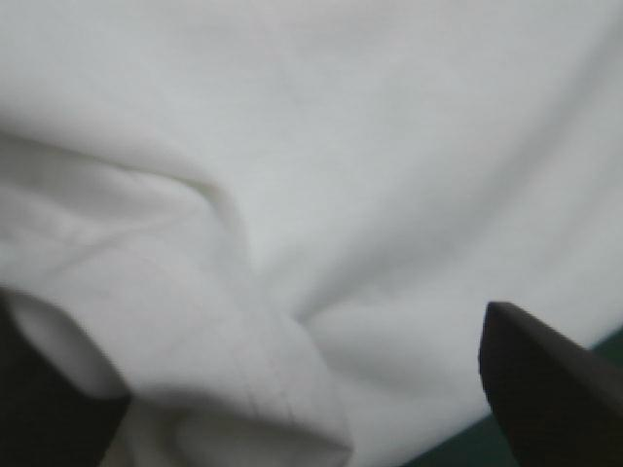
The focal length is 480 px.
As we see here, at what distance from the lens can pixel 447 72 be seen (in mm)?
199

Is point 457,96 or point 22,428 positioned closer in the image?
point 22,428

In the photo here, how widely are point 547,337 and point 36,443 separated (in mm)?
95

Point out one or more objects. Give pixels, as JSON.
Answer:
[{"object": "rolled hem", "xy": [225, 390]}]

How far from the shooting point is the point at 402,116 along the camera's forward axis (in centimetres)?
19.3

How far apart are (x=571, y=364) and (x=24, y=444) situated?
0.09 m

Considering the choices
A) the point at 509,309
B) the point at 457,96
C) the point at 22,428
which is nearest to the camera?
the point at 22,428

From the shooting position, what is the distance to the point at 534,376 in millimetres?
95

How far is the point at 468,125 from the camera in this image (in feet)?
0.67

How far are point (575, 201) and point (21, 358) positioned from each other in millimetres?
227

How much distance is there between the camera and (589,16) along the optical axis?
0.733ft

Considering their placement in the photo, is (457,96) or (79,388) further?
(457,96)

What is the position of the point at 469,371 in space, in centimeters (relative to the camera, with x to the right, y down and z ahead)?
(6.6, 6.6, 19.8)

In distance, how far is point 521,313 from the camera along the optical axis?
10.9cm

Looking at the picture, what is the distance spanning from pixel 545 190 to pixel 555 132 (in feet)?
0.09

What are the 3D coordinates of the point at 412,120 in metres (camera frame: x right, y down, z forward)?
(0.042, -0.036, 0.194)

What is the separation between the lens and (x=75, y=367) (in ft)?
0.30

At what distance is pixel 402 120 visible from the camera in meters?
0.19
